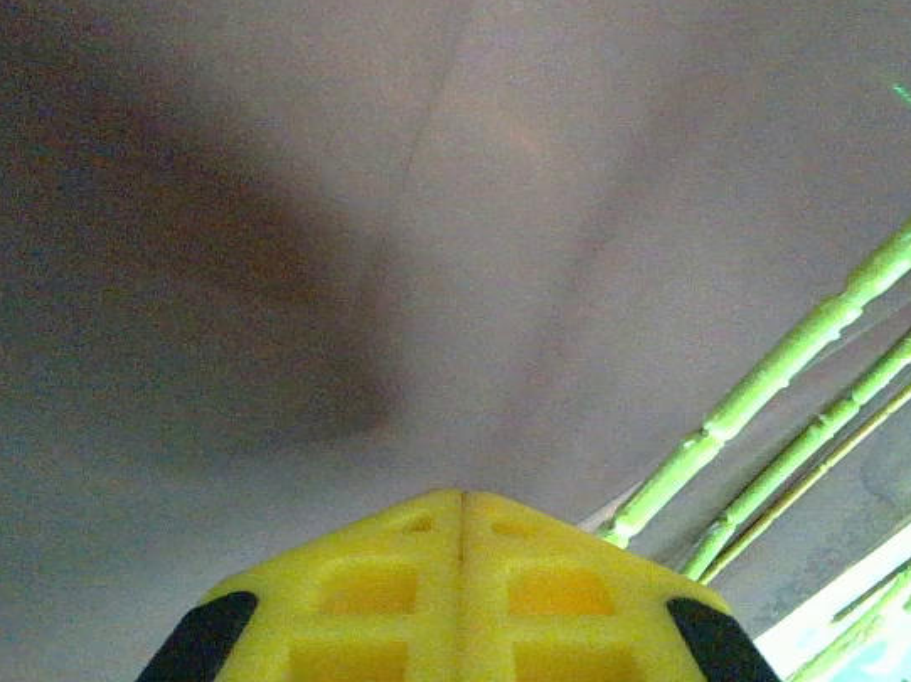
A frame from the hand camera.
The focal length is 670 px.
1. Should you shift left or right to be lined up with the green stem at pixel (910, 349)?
Right.
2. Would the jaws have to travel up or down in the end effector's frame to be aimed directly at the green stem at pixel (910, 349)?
Down.
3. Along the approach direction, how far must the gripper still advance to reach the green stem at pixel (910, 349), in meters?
0.09 meters.
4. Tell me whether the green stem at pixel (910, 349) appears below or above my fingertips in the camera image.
Above.
